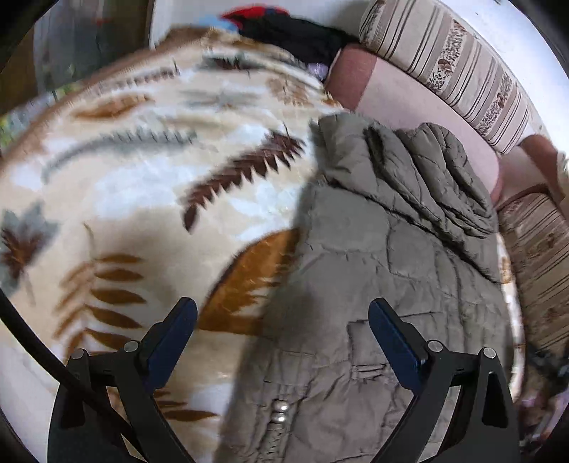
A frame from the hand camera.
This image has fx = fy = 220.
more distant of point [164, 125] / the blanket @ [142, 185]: Point [164, 125]
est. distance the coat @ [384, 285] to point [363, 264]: 3.1 cm
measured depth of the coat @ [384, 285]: 19.7 cm
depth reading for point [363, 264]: 20.1 cm
